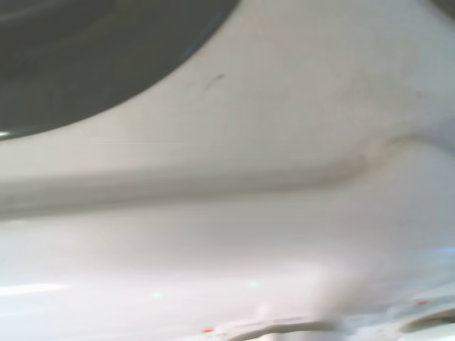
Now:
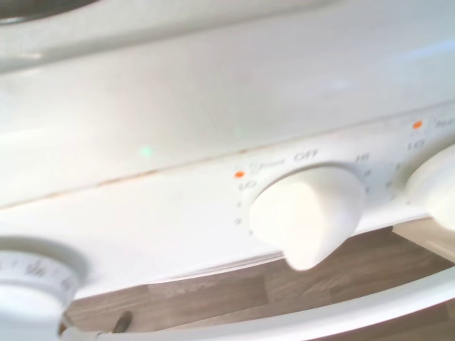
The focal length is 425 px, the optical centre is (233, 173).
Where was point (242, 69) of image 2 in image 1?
[216, 258]
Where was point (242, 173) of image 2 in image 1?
[210, 330]
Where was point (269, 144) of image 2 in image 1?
[241, 317]
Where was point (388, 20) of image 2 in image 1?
[405, 220]
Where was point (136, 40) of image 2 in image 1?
[97, 188]
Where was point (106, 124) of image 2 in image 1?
[41, 303]
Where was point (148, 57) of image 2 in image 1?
[102, 231]
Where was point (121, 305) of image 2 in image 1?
hidden
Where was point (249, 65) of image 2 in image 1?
[226, 253]
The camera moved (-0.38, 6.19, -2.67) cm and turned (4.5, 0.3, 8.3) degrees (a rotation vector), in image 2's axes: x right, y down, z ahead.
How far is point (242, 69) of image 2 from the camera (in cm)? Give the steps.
Match in image 1: (216, 258)
Lens distortion: small
Without the rotation = (216, 258) rotated by (-4.5, -0.3, -8.3) degrees = (229, 295)
Parallax in y = 295 − 69 = 226 px
Pixels from centre = 295 − 173 = 122 px
Depth = (focal length × move down − pixels from centre × move ahead) ÷ parallax = (425 × 6.19 − 122 × (-2.67)) ÷ 226 = (2630.75 − (-325.74)) ÷ 226 = 2956.49 ÷ 226 = 13.1 cm
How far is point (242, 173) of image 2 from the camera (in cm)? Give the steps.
Match in image 1: (210, 330)
Lens distortion: small
Without the rotation = (210, 330) rotated by (-4.5, -0.3, -8.3) degrees = (233, 371)
Parallax in y = 371 − 173 = 198 px
Pixels from centre = 371 − 173 = 198 px
Depth = (focal length × move down − pixels from centre × move ahead) ÷ parallax = (425 × 6.19 − 198 × (-2.67)) ÷ 198 = (2630.75 − (-528.66)) ÷ 198 = 3159.41 ÷ 198 = 16.0 cm
